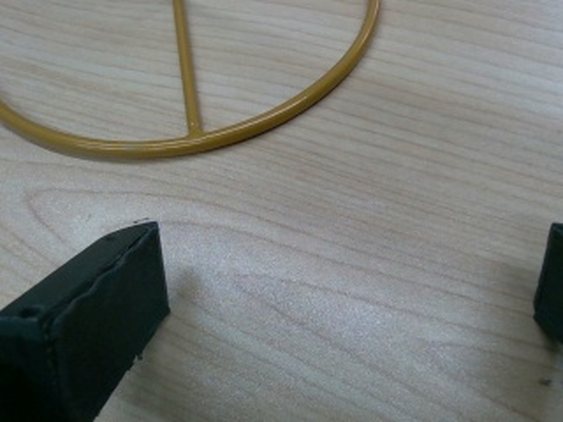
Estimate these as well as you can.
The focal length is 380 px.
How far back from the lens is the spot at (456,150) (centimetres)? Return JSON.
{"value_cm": 11.4}
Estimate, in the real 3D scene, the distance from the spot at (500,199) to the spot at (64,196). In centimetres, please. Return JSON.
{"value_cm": 12.6}
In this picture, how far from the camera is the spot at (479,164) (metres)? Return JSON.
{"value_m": 0.111}
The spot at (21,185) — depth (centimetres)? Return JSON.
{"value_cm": 11.8}
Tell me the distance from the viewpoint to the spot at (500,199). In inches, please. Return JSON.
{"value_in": 4.1}
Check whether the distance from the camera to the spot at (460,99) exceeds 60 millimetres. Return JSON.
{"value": true}
